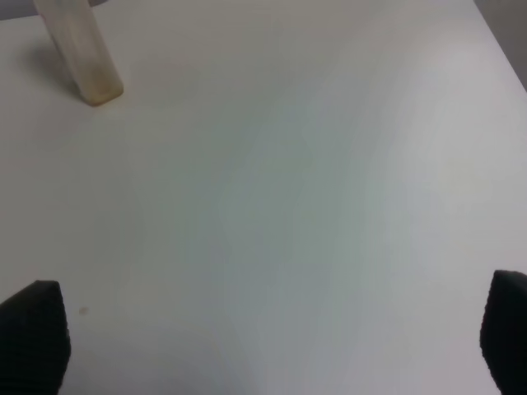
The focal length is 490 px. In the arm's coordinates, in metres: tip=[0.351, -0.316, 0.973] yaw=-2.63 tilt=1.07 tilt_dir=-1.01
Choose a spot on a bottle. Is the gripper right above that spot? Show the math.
Bottle: at (81, 53)
Going straight down, the gripper lands: below the image
Error right in the image ~ -0.184 m
Error up in the image ~ 0.346 m
Image right, in the arm's axes = (cos(yaw), sin(yaw)) = (cos(-2.63), sin(-2.63)) = (-0.872, -0.490)
Image up, in the arm's axes = (-sin(yaw), cos(yaw)) = (0.490, -0.872)
Move = error right * image right + error up * image up = -0.184 * (-0.872, -0.490) + 0.346 * (0.490, -0.872) = (0.330, -0.212) m
New position = tip + move = (0.351, -0.316) + (0.330, -0.212) = (0.681, -0.528) m
Distance to move = sqrt(0.330**2 + (-0.212)**2) = 0.392 m
Lined up (within 0.02 m)? 0.392 >= 0.02, so no
